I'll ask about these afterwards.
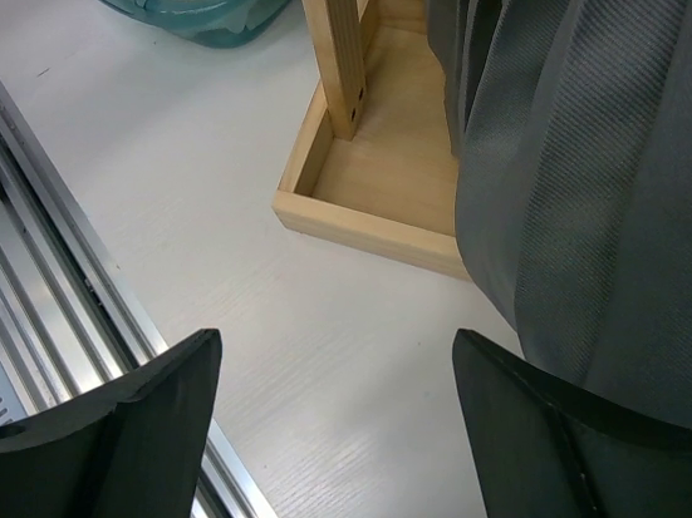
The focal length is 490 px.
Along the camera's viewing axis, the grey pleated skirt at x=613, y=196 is 12 cm out.
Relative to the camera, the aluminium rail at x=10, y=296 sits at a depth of 45 cm.
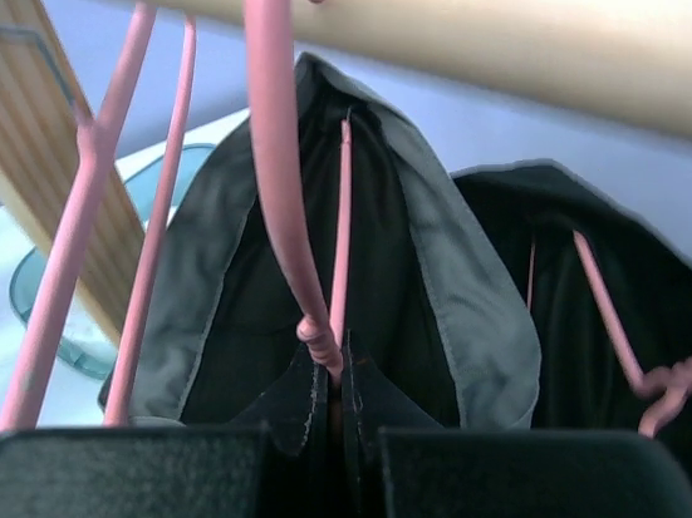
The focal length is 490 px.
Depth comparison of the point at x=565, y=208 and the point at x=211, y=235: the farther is the point at x=565, y=208.
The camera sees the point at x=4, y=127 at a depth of 16 cm.
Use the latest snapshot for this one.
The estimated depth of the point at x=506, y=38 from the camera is 9 cm.
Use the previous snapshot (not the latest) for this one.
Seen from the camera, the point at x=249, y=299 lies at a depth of 42 cm.
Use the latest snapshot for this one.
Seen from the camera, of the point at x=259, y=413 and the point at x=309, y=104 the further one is the point at x=309, y=104.
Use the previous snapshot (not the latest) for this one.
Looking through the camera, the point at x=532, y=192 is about 13 cm away.
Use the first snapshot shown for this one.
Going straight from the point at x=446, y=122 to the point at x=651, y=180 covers 36 cm.
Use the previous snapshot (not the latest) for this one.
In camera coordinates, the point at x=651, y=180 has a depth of 10 cm.
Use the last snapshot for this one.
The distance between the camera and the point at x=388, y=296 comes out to 21 cm.
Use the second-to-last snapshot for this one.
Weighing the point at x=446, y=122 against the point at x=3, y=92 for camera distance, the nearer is the point at x=446, y=122.
